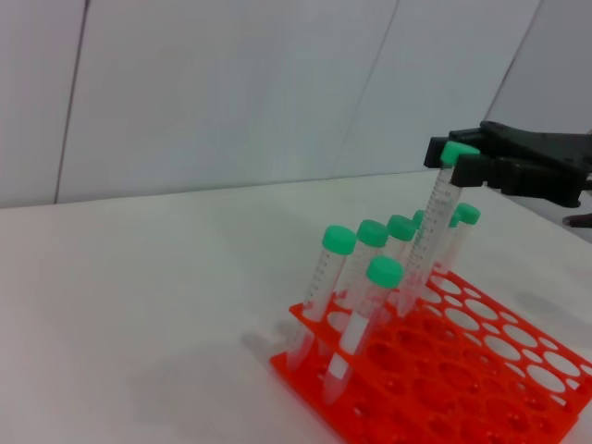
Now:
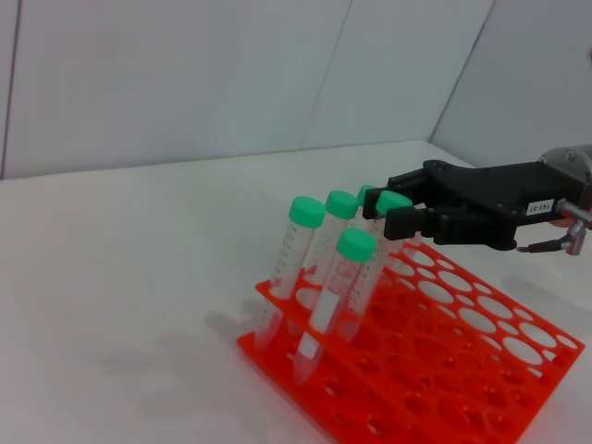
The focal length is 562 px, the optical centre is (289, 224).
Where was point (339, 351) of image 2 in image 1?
[367, 373]
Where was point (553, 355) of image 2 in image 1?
[576, 384]
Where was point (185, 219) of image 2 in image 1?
[222, 243]
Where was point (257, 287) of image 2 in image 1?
[290, 309]
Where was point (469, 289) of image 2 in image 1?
[495, 317]
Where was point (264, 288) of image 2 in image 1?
[297, 310]
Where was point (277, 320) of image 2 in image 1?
[309, 341]
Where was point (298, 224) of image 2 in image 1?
[330, 251]
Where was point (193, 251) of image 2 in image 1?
[230, 273]
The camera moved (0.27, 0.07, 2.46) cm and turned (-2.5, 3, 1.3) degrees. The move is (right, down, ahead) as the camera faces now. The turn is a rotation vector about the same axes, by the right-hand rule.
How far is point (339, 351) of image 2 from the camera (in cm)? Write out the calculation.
In image 1: (367, 373)
Lens distortion: small
Without the rotation = (367, 373) rotated by (2.5, -3, -1.3) degrees = (340, 345)
Shift in y = 345 - 351 = -6 px, too small to triangulate
Depth by eye ≈ 33.1 cm
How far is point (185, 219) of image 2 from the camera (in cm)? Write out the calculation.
In image 1: (222, 243)
Lens distortion: small
Without the rotation = (222, 243) rotated by (2.5, -3, -1.3) degrees = (192, 220)
Shift in x = 192 - 185 = 7 px, too small to triangulate
Depth by eye ≈ 51.0 cm
